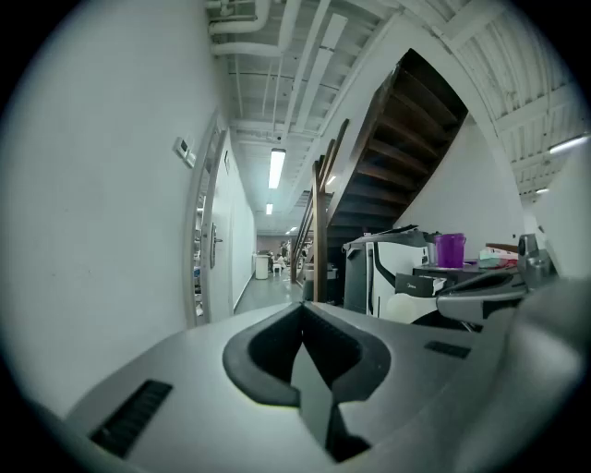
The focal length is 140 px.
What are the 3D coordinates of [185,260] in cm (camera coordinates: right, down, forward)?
(-69.4, 15.6, 70.6)

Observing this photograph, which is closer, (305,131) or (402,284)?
(402,284)

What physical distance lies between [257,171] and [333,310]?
3.10 metres

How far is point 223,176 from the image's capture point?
43.92 inches

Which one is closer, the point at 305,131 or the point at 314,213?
the point at 305,131

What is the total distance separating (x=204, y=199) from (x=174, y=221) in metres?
0.35

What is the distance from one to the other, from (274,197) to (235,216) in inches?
76.04

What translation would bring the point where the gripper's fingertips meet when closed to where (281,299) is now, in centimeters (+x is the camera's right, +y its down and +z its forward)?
(-35.2, 119.1, 239.2)

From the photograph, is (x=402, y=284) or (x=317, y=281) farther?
(x=317, y=281)

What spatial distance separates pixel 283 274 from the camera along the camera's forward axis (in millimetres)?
4354

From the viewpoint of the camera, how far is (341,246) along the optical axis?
2316 mm

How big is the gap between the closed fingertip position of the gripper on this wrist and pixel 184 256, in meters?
0.93

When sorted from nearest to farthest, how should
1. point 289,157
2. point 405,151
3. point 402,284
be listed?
point 402,284
point 405,151
point 289,157

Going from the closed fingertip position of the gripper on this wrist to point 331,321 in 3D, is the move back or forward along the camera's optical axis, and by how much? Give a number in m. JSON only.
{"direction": "back", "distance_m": 0.036}

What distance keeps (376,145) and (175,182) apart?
1681 millimetres

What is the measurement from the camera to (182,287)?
659 millimetres

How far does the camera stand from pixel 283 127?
136.1 cm

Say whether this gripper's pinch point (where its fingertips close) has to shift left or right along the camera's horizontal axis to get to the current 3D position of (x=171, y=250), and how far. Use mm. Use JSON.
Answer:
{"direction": "left", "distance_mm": 682}

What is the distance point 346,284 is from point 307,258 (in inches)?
56.68

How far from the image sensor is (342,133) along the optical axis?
1378mm

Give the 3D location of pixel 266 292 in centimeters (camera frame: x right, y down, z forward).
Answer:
(-72.2, 127.5, 289.7)

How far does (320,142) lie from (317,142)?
0.403 ft

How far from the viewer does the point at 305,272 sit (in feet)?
7.57

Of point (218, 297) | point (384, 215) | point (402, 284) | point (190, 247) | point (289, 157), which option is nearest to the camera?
point (402, 284)

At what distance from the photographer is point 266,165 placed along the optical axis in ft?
8.35

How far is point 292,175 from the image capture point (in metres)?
2.90

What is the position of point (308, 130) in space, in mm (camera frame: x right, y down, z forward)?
(131, -1426, 1663)
